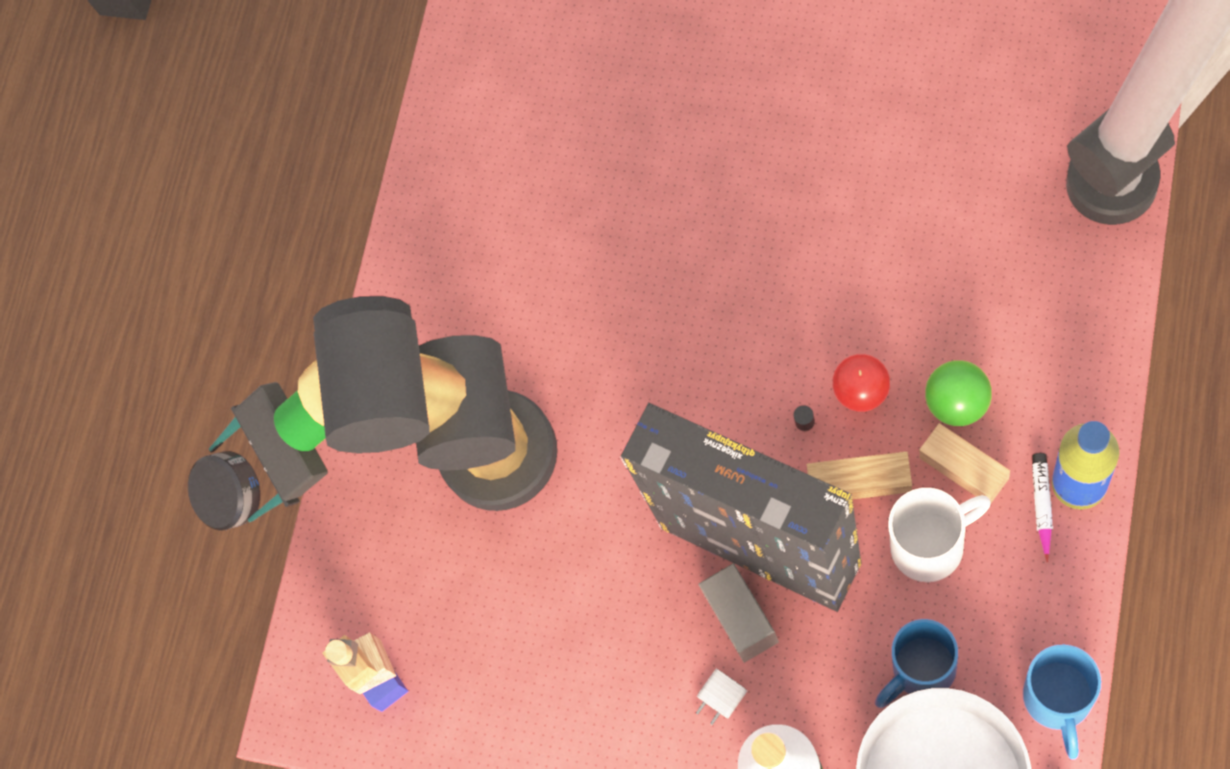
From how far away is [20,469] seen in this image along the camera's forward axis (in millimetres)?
3215

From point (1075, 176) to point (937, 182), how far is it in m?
0.156

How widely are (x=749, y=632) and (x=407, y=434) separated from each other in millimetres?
417

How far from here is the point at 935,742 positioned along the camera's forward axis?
190.8cm

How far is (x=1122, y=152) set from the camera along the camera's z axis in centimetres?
191.6

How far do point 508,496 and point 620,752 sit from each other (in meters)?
0.304

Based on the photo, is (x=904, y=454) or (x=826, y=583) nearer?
(x=826, y=583)

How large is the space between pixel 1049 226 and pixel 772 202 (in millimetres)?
315

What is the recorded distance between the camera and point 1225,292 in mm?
2972

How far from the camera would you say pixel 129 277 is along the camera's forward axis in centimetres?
330.0

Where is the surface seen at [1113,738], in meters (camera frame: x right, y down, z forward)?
(0.755, 0.537, 2.785)

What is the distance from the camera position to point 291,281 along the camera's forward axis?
3.246m

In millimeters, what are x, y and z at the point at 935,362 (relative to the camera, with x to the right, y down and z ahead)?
(356, -24, 2040)

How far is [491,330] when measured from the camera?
213.7 centimetres

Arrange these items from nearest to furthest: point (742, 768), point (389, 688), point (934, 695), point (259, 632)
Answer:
point (742, 768)
point (934, 695)
point (389, 688)
point (259, 632)

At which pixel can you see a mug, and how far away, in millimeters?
(1062, 691), 1904 millimeters

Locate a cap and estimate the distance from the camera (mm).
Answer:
(803,417), 2017 mm

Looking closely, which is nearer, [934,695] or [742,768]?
[742,768]

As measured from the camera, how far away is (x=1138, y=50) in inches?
83.38
